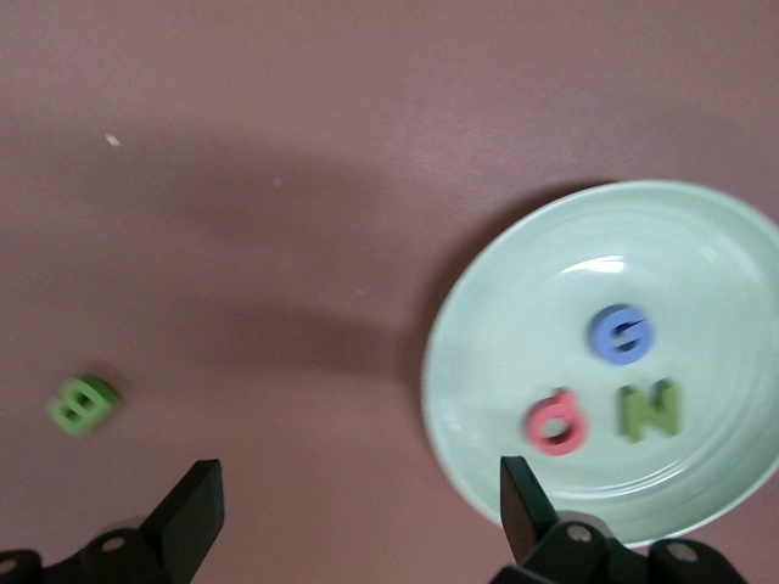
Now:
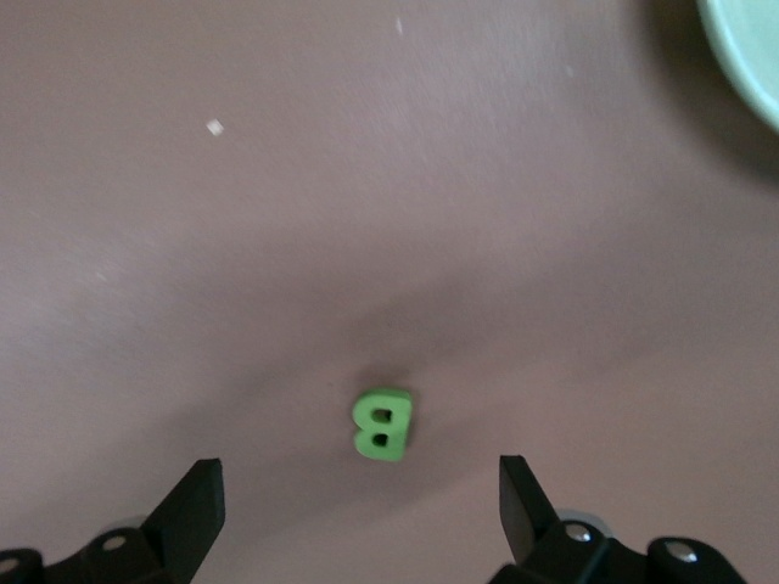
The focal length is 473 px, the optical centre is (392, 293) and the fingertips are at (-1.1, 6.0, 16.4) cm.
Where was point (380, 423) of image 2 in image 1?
[79, 404]
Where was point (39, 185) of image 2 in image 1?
out of view
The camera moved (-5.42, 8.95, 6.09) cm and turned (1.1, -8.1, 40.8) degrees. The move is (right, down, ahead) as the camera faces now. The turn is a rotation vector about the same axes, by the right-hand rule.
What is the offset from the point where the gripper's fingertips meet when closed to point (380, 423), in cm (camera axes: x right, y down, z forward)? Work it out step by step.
Same point in image 1: (79, 404)
Lens distortion: small
Without the rotation = (79, 404) rotated by (-1.1, 8.1, -40.8) degrees = (299, 552)
Disparity in y = 552 - 423 = 129 px
Pixels from centre = 552 - 293 = 259 px
Depth = (focal length · move down - pixels from centre · move ahead) / disparity = (473 · 8.95 - 259 · 6.09) / 129 = (4233.35 - 1577.31) / 129 = 2656.04 / 129 = 20.6 cm
Right of the camera = (x - centre x) · depth / focal length = (380 - 392) · 20.6 / 473 = -0.5 cm
Down from the camera = (y - centre y) · depth / focal length = (423 - 293) · 20.6 / 473 = 5.7 cm
From the fingertips = (right, down, depth) - fingertips = (-0.5, 5.7, 20.6) - (-1.1, 6.0, 16.4) = (0.6, -0.3, 4.2) cm
Would closing now pinch that exact spot? no
